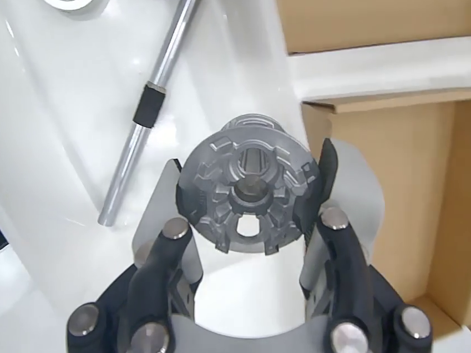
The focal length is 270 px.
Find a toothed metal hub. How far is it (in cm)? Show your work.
Location: (248, 170)
Edges: (203, 140), (299, 237)
Size in pixels = sqrt((299 - 203)^2 + (237 - 140)^2) = 136 px
True size: about 5.7 cm
Distance = focal length * true size / size in pixels = 270 * 5.7 / 136 = 11.3 cm
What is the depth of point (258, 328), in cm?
34.1
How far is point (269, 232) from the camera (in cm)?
11.3
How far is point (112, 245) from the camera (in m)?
0.268
